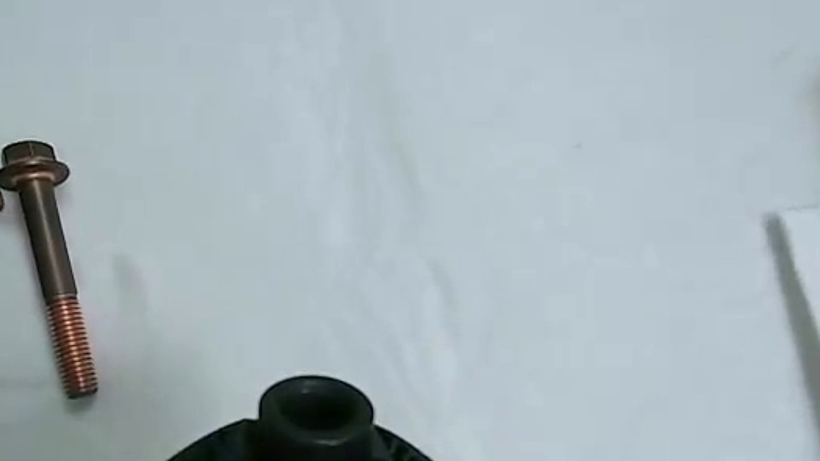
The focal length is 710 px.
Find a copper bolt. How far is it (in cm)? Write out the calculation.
Location: (30, 171)
Edge pixels: (21, 142), (93, 363)
Span in the image = √((93 - 21)² + (363 - 142)²) = 232 px
Real span ≈ 6.3 cm
Distance = focal length · real span / span in the image = 710 · 6.3 / 232 = 19.3 cm
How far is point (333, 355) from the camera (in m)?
0.198
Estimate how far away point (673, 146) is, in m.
0.200
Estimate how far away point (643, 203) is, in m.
0.199
